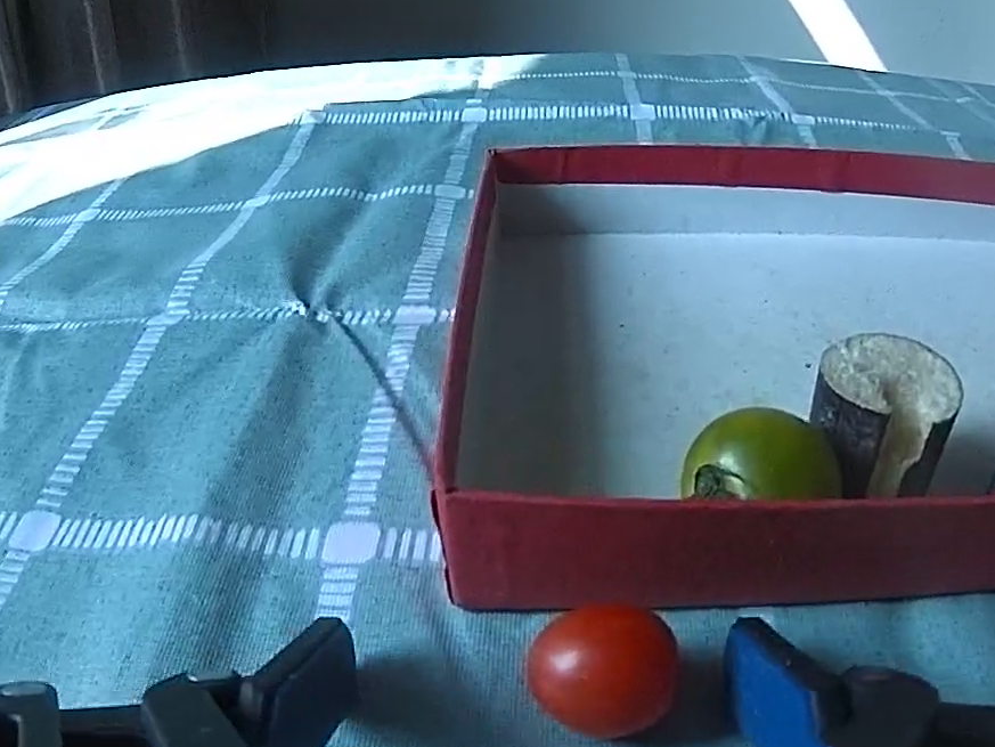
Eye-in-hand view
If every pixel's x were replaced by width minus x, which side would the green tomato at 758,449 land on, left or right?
Left

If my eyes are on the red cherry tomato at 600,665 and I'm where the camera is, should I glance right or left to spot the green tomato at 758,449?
Right

